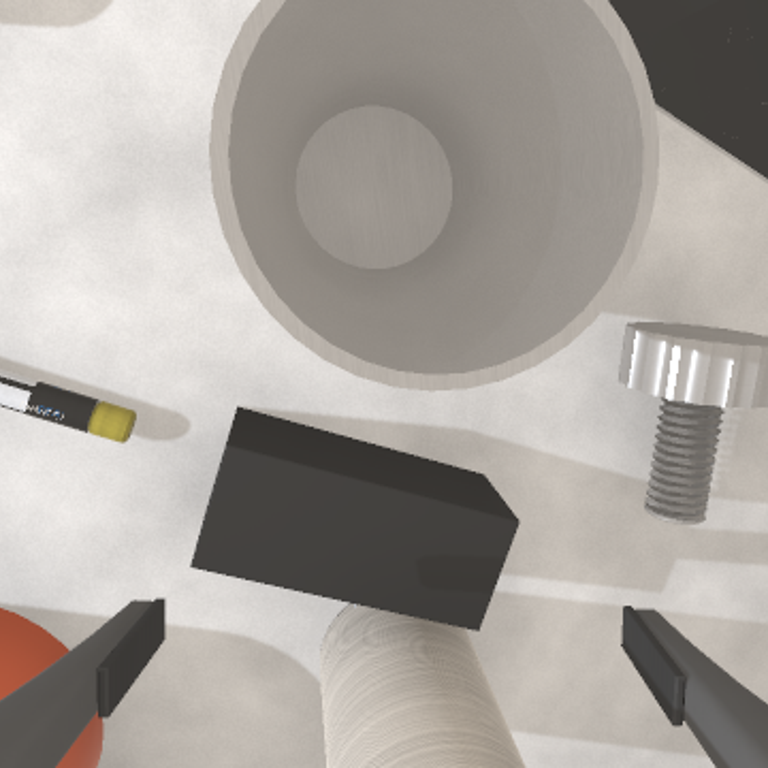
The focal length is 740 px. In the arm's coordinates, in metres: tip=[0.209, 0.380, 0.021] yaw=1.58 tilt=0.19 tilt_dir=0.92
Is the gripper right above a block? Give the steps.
Block: pixel (355, 521)
Where the gripper would land: (373, 538)
Gap right in the image ≈ -0.005 m
Gap up in the image ≈ 0.005 m
Image right, in the arm's axes = (cos(yaw), sin(yaw)) = (cos(1.58), sin(1.58)) = (-0.009, 1.000)
Image up, in the arm's axes = (-sin(yaw), cos(yaw)) = (-1.000, -0.009)
Move = gap right × image right + gap up × image up = -0.005 × (-0.009, 1.000) + 0.005 × (-1.000, -0.009) = (-0.005, -0.005) m
New position = tip + move = (0.209, 0.380) + (-0.005, -0.005) = (0.204, 0.375) m
Length of the move = √((-0.005)² + (-0.005)²) = 0.007 m
Lined up (within 0.02 m)? 0.007 < 0.02, so yes
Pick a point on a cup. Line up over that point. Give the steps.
Cup: pixel (434, 178)
Where the gripper would land: (373, 538)
Gap right in the image ≈ 0.021 m
Gap up in the image ≈ 0.101 m
Image right, in the arm's axes = (cos(yaw), sin(yaw)) = (cos(1.58), sin(1.58)) = (-0.009, 1.000)
Image up, in the arm's axes = (-sin(yaw), cos(yaw)) = (-1.000, -0.009)
Move = gap right × image right + gap up × image up = 0.021 × (-0.009, 1.000) + 0.101 × (-1.000, -0.009) = (-0.101, 0.020) m
New position = tip + move = (0.209, 0.380) + (-0.101, 0.020) = (0.108, 0.400) m
Length of the move = √((-0.101)² + 0.020²) = 0.103 m
Already lined up (within 0.02 m)? 0.103 ≥ 0.02, so no
